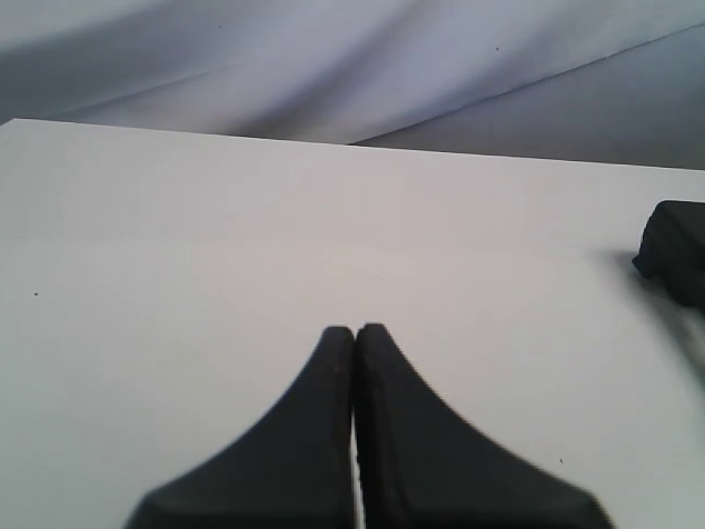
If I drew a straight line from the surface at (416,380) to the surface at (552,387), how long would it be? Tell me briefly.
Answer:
~12.1 in
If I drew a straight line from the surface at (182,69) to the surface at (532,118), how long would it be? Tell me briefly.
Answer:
~22.8 in
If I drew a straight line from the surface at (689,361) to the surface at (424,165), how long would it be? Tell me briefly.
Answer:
~13.7 in
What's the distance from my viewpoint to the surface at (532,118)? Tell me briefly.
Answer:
36.0 in, roughly.
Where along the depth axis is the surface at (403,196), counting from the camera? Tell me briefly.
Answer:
Depth: 22.8 in.
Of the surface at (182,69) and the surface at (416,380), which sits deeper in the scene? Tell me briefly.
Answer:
The surface at (182,69), by depth.
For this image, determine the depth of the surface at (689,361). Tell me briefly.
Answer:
15.6 in, roughly.
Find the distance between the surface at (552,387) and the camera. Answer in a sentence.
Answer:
The depth is 14.5 in.
